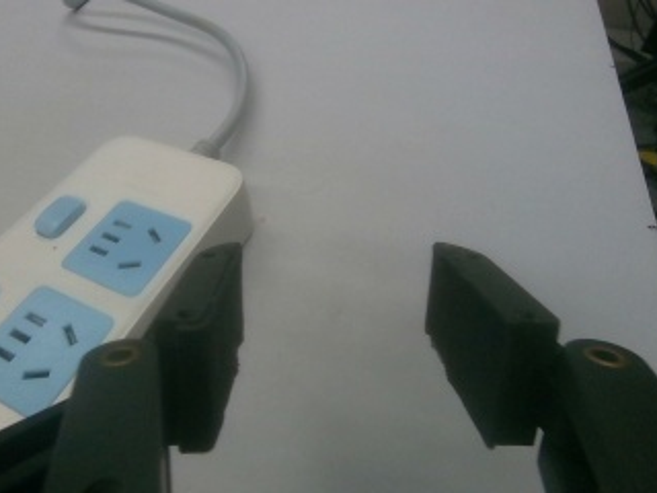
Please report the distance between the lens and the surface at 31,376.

Estimated at 120 mm.

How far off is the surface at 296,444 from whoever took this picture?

The surface at 296,444 sits about 139 mm away.

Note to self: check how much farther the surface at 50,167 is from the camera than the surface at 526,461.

Around 80 mm deeper.

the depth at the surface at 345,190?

The surface at 345,190 sits about 205 mm away.

